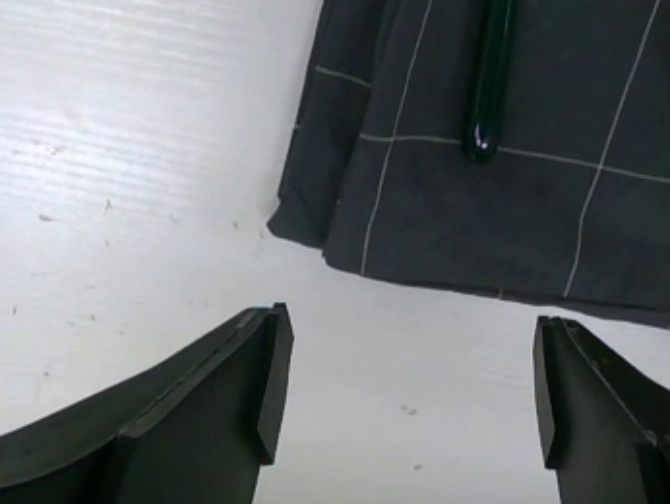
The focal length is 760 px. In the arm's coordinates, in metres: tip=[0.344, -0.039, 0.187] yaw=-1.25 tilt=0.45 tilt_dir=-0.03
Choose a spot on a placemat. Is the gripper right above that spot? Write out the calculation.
Placemat: at (603, 210)
Where the gripper would land: (355, 99)
Offset right in the image: about 0.107 m
Offset up in the image: about -0.056 m
Image right, in the arm's axes = (cos(yaw), sin(yaw)) = (cos(-1.25), sin(-1.25)) = (0.315, -0.949)
Image up, in the arm's axes = (-sin(yaw), cos(yaw)) = (0.949, 0.315)
Move = offset right * image right + offset up * image up = 0.107 * (0.315, -0.949) + (-0.056) * (0.949, 0.315) = (-0.019, -0.119) m
Target = tip + move = (0.344, -0.039) + (-0.019, -0.119) = (0.325, -0.158) m
Distance to move = sqrt((-0.019)^2 + (-0.119)^2) = 0.121 m
Lined up (within 0.02 m)? 0.121 >= 0.02, so no
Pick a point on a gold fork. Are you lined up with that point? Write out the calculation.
Gold fork: at (483, 126)
Where the gripper would land: (355, 99)
Offset right in the image: about 0.051 m
Offset up in the image: about -0.013 m
Image right, in the arm's axes = (cos(yaw), sin(yaw)) = (cos(-1.25), sin(-1.25)) = (0.315, -0.949)
Image up, in the arm's axes = (-sin(yaw), cos(yaw)) = (0.949, 0.315)
Move = offset right * image right + offset up * image up = 0.051 * (0.315, -0.949) + (-0.013) * (0.949, 0.315) = (0.004, -0.052) m
Target = tip + move = (0.344, -0.039) + (0.004, -0.052) = (0.348, -0.091) m
Distance to move = sqrt(0.004^2 + (-0.052)^2) = 0.052 m
Lined up (within 0.02 m)? 0.052 >= 0.02, so no
